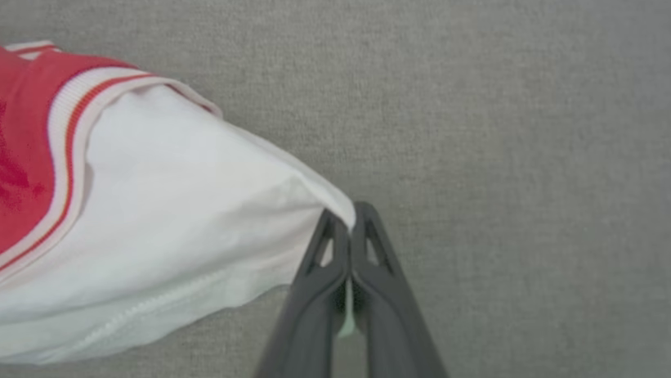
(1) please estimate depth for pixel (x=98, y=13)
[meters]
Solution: Around 0.197 m.
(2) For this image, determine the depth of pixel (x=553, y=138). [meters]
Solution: Around 0.185 m.
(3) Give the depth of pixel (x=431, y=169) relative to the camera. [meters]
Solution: Around 0.180 m.
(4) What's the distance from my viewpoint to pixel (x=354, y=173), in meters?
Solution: Around 0.178 m.
